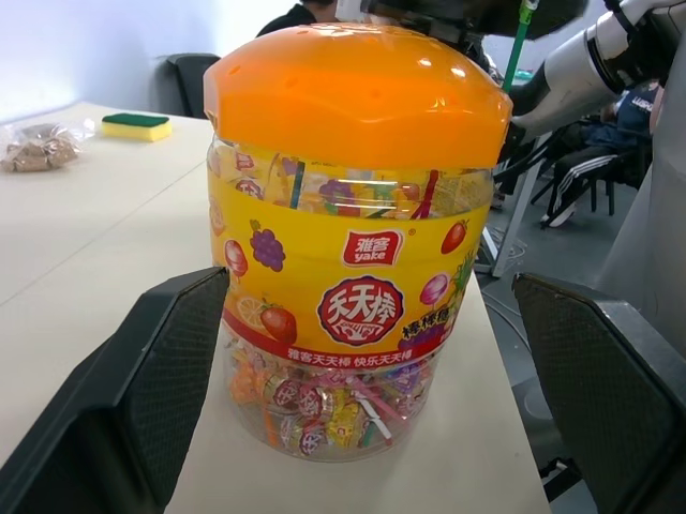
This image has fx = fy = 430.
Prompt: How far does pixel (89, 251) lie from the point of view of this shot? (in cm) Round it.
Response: I'd estimate 37 centimetres.

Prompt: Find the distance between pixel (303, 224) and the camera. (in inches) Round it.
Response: That's 5 inches.

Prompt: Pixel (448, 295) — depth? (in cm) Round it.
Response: 16 centimetres from the camera.

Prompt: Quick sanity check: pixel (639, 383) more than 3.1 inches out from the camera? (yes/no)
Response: No.

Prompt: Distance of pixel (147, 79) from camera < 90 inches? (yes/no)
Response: Yes.

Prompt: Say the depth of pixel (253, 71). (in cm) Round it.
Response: Estimated at 13 centimetres.

